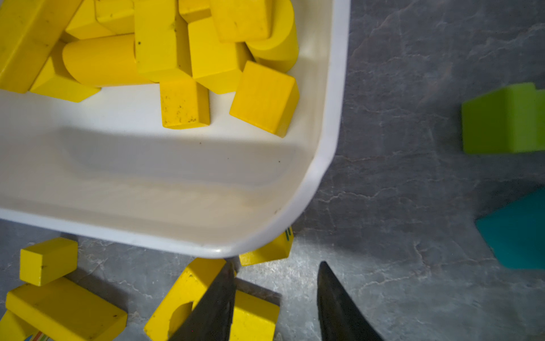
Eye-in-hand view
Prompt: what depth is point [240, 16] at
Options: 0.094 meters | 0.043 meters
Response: 0.094 meters

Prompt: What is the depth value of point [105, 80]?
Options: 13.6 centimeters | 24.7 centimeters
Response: 13.6 centimeters

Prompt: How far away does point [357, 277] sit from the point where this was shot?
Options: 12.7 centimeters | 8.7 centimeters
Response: 12.7 centimeters

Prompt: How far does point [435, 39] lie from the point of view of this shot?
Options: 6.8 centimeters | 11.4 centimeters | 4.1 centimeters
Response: 11.4 centimeters

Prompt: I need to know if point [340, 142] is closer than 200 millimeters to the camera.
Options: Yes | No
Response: Yes

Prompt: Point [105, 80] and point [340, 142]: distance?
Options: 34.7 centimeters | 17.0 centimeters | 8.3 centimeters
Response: 17.0 centimeters

